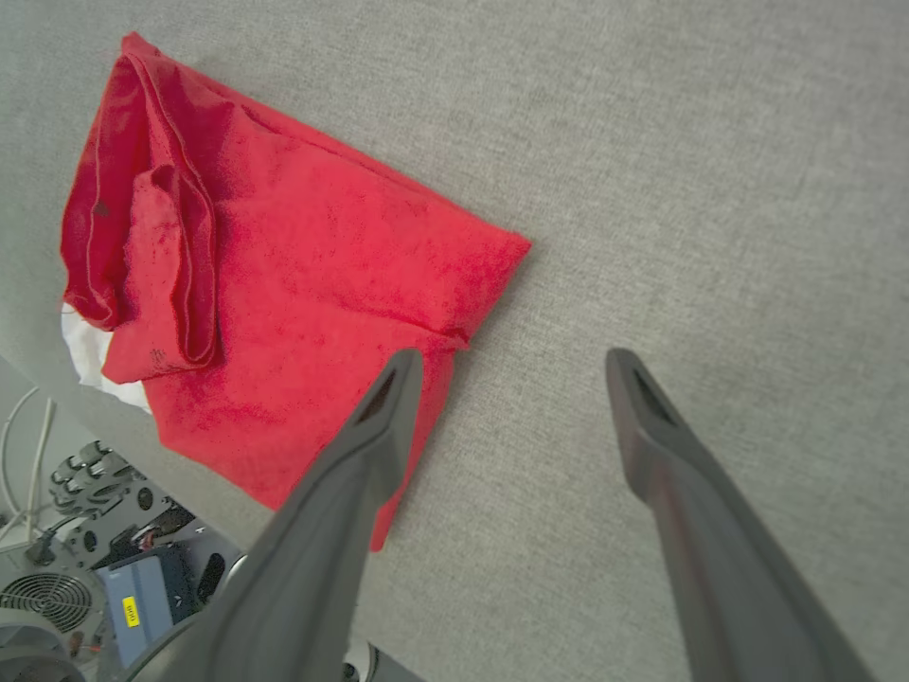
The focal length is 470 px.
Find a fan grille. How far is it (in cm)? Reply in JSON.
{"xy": [45, 587], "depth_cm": 65.4}
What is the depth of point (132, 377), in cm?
19.7
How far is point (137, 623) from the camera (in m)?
0.486
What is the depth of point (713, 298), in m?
0.171
